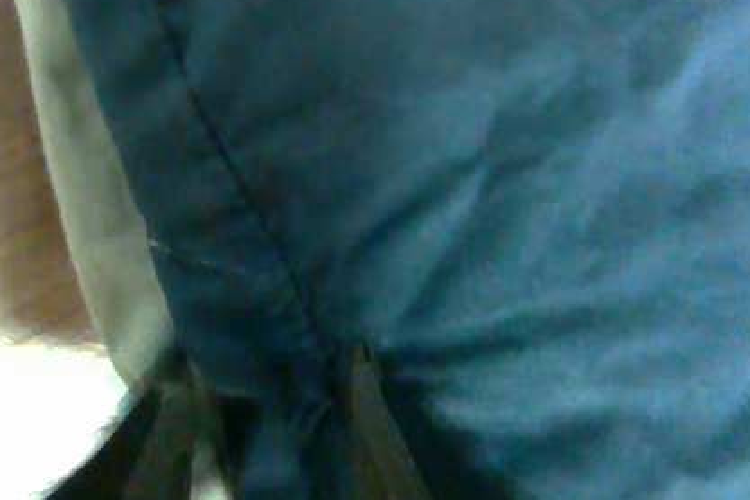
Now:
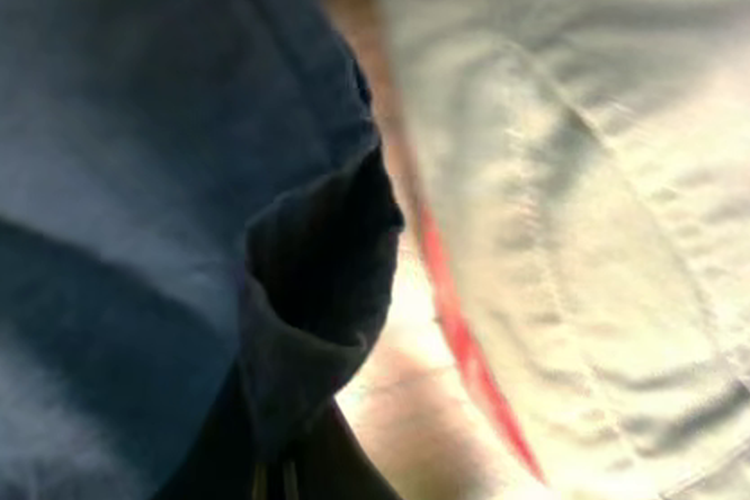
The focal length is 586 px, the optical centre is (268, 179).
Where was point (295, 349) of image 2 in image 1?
on the gripper
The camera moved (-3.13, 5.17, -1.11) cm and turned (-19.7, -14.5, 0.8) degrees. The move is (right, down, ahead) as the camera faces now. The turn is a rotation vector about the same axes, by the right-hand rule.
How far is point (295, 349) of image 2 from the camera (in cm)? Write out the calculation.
Match in image 1: it moves with the camera, so can't triangulate
Depth by eye ≈ 8.8 cm
